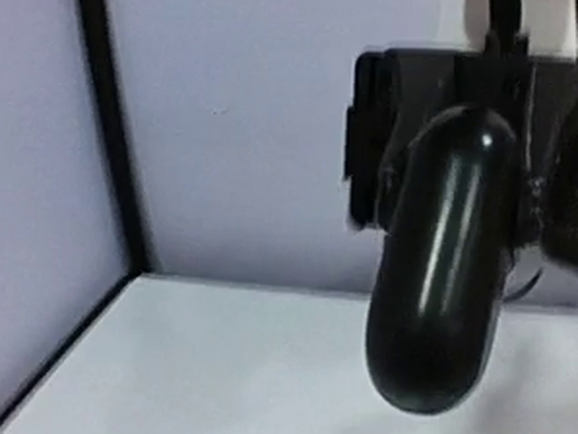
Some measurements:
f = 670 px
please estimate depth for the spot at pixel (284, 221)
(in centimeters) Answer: 89.3 cm
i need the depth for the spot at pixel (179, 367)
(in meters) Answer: 0.762 m
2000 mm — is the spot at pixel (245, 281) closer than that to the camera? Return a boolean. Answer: true
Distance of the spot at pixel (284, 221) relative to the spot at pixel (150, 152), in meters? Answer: 0.211 m
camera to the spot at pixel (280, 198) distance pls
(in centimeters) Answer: 88.0 cm
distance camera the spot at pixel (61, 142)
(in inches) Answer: 31.6 in
